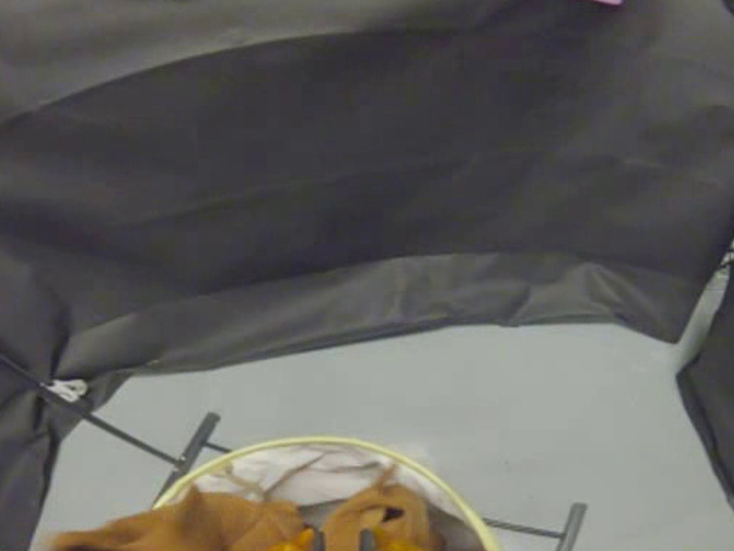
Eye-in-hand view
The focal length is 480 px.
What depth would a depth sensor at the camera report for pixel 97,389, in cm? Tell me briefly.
In camera coordinates, pixel 97,389 has a depth of 84.0 cm.

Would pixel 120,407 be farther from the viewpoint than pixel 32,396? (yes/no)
yes

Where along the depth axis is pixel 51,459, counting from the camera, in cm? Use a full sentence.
The distance between the camera and pixel 51,459 comes out to 75.6 cm.

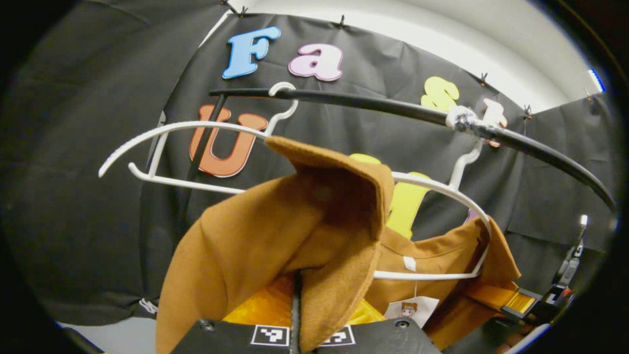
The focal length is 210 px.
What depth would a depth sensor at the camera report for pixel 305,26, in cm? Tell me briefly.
In camera coordinates, pixel 305,26 has a depth of 64.4 cm.

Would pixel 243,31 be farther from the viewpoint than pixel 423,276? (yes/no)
yes

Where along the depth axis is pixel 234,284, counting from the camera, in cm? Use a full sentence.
The distance between the camera and pixel 234,284 comes out to 10.5 cm.

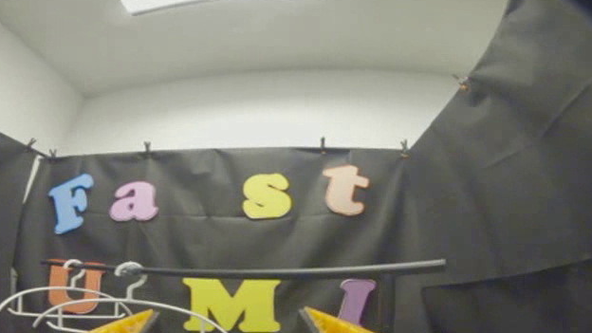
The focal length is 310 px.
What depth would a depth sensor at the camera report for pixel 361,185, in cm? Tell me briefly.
In camera coordinates, pixel 361,185 has a depth of 140.1 cm.

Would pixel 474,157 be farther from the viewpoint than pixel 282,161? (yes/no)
no

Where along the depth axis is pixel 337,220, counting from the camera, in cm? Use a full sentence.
The distance between the camera and pixel 337,220 comes out to 129.9 cm.

